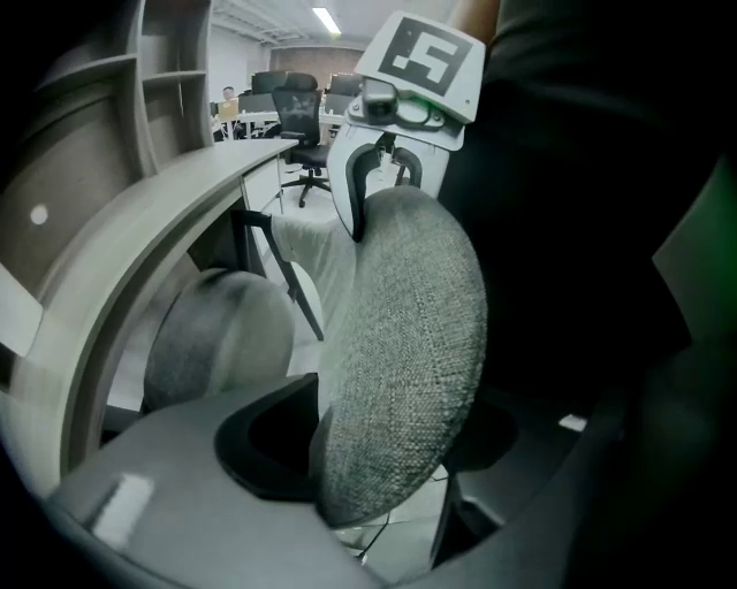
The point at (336, 170) lies at roughly 5.4 inches from the camera.
When the point at (364, 217) and the point at (247, 203) are compared by camera distance, the farther is the point at (247, 203).
Ranking the point at (363, 135) and the point at (303, 182) by depth, the farther comes out as the point at (303, 182).
The depth of the point at (320, 204) is 64.0 inches.
